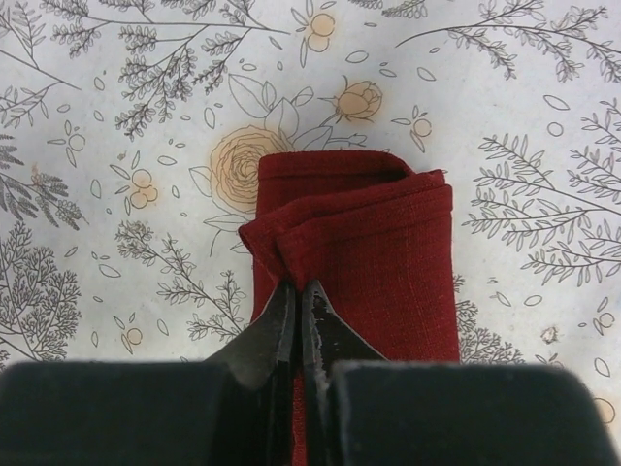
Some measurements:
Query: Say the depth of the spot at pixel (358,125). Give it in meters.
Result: 0.184 meters.
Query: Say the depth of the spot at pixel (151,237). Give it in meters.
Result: 0.190 meters.
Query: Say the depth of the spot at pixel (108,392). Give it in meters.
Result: 0.032 meters.
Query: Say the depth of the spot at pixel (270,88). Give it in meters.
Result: 0.188 meters.
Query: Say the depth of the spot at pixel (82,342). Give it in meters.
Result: 0.191 meters.
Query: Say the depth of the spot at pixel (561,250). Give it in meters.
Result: 0.177 meters.
